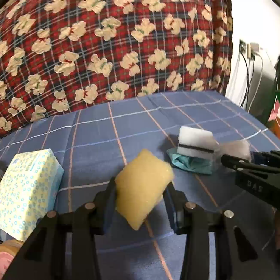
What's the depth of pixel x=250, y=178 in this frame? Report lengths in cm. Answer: 8.9
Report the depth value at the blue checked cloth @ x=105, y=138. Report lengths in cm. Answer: 25.3
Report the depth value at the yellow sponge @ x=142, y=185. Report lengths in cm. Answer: 10.1
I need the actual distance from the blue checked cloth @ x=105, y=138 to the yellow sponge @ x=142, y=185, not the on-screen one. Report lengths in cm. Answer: 17.2
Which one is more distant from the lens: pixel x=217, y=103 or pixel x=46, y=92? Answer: pixel x=217, y=103
